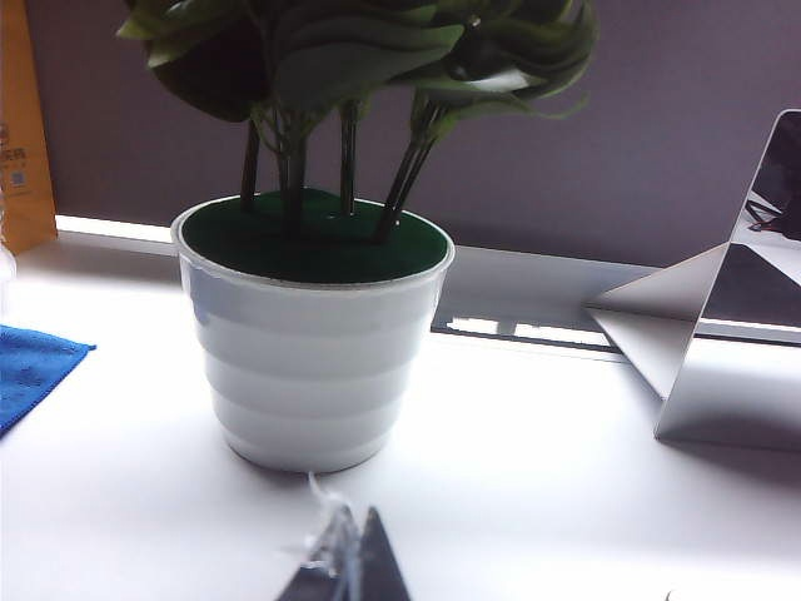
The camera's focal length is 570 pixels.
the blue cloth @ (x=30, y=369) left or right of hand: Left.
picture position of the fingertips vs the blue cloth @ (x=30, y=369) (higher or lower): Lower.
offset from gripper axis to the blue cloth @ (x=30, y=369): Left: 10 inches; down: 6 inches.
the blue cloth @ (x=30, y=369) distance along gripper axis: 10 inches.
